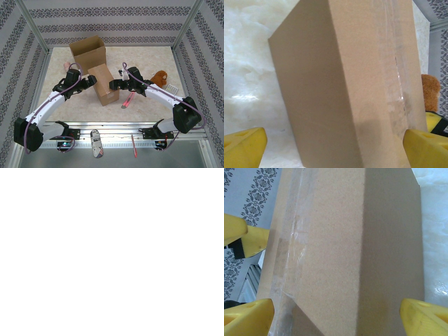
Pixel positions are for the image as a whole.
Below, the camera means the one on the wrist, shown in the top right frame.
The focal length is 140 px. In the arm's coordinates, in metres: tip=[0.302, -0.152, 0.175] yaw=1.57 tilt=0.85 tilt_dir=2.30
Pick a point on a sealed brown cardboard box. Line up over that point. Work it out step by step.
Sealed brown cardboard box: pixel (339, 84)
Where the gripper would land: (268, 112)
Offset right in the picture ≈ 0.007 m
Offset up in the picture ≈ 0.035 m
Picture right, in the arm's axes = (cos(yaw), sin(yaw)) = (cos(1.57), sin(1.57)) = (0.001, 1.000)
Picture up, in the arm's axes = (-sin(yaw), cos(yaw)) = (-1.000, 0.001)
Move = offset right * picture right + offset up * picture up = 0.007 * (0.001, 1.000) + 0.035 * (-1.000, 0.001) = (-0.035, 0.007) m
Goal = tip + move = (0.302, -0.152) + (-0.035, 0.007) = (0.267, -0.145) m
Length of the move = sqrt((-0.035)^2 + 0.007^2) = 0.036 m
Lined up before moving (within 0.02 m)? 0.036 >= 0.02, so no
